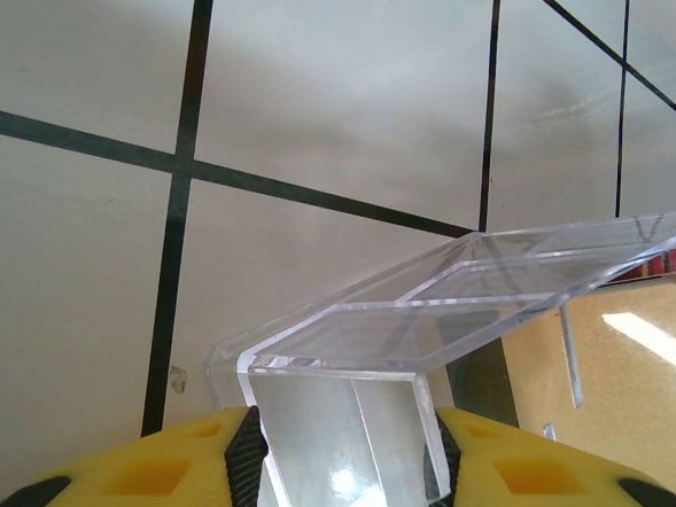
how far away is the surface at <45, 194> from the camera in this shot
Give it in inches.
3.2
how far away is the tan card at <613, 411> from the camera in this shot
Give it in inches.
3.9
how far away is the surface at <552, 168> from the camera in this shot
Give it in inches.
7.1
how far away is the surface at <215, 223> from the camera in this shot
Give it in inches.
3.9
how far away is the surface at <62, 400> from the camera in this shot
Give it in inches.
3.2
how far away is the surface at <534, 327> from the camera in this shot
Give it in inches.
3.8
